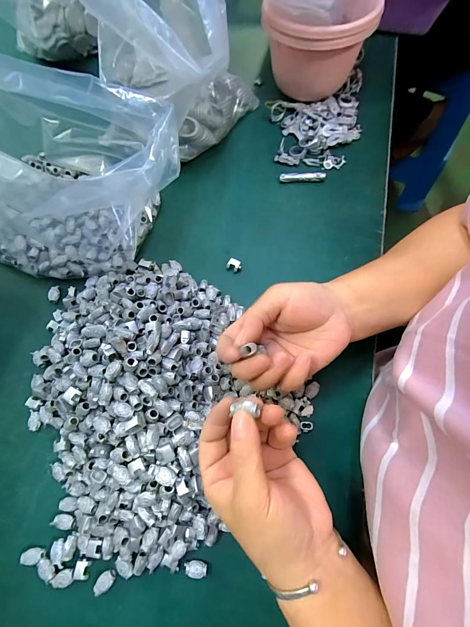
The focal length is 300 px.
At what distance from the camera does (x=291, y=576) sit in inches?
6.74

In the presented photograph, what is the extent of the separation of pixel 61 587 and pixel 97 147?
447 mm

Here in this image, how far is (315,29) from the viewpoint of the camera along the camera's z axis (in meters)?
0.38

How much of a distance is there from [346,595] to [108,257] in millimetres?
388

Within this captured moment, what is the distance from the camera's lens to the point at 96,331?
0.29 meters

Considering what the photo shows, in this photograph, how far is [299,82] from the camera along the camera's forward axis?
46.2 centimetres

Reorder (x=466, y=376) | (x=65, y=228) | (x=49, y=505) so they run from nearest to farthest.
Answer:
1. (x=466, y=376)
2. (x=49, y=505)
3. (x=65, y=228)

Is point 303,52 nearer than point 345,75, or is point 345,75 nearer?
point 303,52

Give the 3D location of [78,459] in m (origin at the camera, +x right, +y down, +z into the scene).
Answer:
(-0.152, 0.142, 0.278)

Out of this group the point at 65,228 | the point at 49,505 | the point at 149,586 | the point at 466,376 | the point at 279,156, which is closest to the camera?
the point at 466,376

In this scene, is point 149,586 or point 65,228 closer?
point 149,586

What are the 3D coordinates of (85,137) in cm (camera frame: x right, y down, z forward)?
(-17.0, -19.6, 34.9)

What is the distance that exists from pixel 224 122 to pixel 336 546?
486mm

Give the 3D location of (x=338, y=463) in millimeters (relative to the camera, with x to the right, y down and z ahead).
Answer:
(100, 148, 286)

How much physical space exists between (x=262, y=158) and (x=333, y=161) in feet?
0.33

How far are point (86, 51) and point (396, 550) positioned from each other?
778 millimetres

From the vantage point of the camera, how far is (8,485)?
292 mm

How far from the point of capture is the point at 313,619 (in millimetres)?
169

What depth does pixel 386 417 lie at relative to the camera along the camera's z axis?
250 mm

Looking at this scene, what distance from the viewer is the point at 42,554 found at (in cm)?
25.8

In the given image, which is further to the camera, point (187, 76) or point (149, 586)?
point (187, 76)

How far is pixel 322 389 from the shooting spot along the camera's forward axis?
0.32m

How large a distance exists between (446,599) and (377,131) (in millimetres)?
528
